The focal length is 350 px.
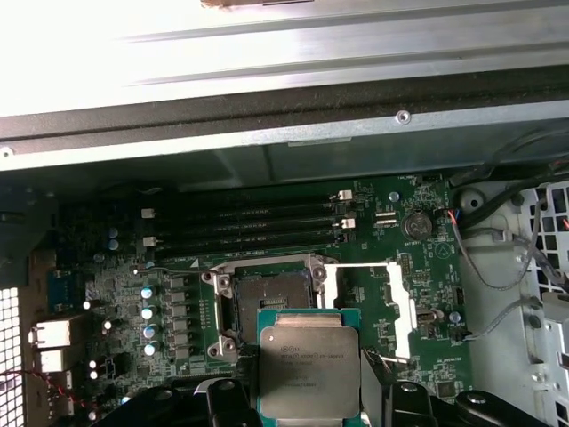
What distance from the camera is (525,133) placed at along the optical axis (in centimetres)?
17.7

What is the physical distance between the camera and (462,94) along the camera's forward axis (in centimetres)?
12.0

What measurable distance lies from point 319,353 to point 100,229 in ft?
0.669

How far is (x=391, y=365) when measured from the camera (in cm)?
25.9

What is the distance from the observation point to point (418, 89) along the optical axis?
0.392ft

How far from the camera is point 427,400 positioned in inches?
3.94

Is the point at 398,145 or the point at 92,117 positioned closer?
the point at 92,117

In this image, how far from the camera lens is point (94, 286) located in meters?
0.264

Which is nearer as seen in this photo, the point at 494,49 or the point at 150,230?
the point at 150,230

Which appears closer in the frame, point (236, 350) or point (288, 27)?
point (236, 350)

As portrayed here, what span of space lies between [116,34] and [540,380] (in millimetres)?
442

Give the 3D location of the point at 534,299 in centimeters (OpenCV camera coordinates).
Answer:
(19.7, 6.4, 27.4)

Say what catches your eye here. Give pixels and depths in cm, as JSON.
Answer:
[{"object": "green motherboard", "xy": [373, 241], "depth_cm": 26.7}, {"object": "flat square silver-grey cpu", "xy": [310, 368], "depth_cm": 14.5}, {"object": "silvery metal-frame cpu cover", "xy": [402, 307], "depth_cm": 21.4}]

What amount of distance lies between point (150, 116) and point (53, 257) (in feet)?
0.587

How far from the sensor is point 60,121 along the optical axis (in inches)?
4.72

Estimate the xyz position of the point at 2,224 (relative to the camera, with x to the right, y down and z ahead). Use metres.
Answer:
(-0.154, 0.004, 0.189)

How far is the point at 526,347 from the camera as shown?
275 millimetres

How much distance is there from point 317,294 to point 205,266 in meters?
0.086
